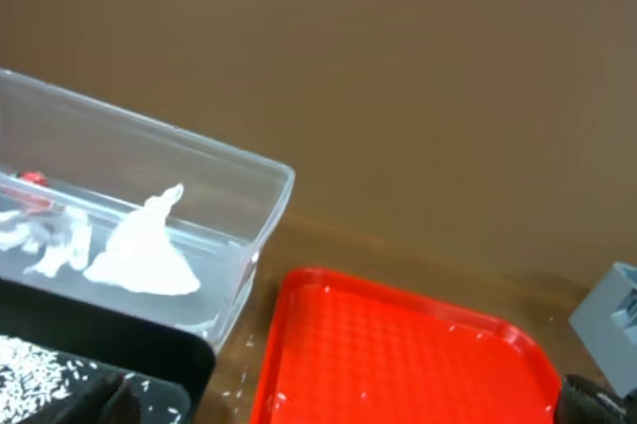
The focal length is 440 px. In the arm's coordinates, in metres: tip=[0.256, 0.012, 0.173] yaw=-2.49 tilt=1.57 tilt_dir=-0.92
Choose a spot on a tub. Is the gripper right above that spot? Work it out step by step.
Tub: pixel (252, 202)
Going straight down, the gripper lands: below the image
Offset right in the image ~ -0.065 m
Offset up in the image ~ 0.355 m
Image right, in the arm's axes = (cos(yaw), sin(yaw)) = (cos(-2.49), sin(-2.49)) = (-0.795, -0.606)
Image up, in the arm's axes = (-sin(yaw), cos(yaw)) = (0.606, -0.795)
Move = offset right * image right + offset up * image up = -0.065 * (-0.795, -0.606) + 0.355 * (0.606, -0.795) = (0.267, -0.243) m
Target = tip + move = (0.256, 0.012) + (0.267, -0.243) = (0.523, -0.231) m
Length of the move = sqrt(0.267**2 + (-0.243)**2) = 0.361 m
Lined up (within 0.02 m)? 0.361 >= 0.02, so no
